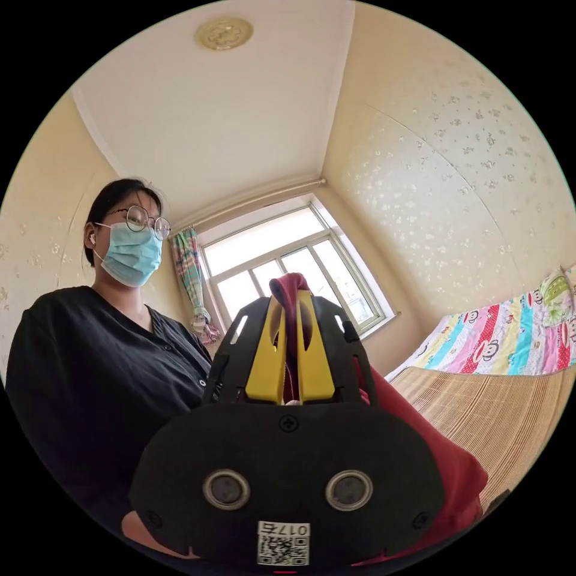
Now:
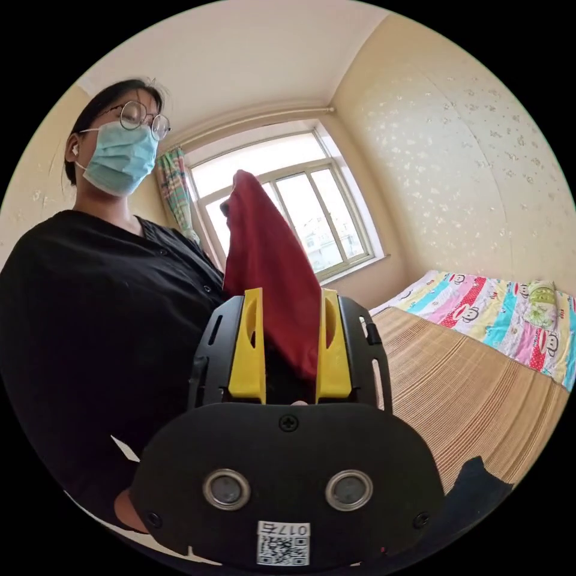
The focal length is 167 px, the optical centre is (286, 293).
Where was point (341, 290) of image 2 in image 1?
hidden
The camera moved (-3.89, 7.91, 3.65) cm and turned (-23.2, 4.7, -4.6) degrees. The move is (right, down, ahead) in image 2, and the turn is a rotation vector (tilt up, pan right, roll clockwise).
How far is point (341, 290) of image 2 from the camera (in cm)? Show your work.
Same point in image 1: hidden, so can't triangulate
Estimated depth: about 209.3 cm
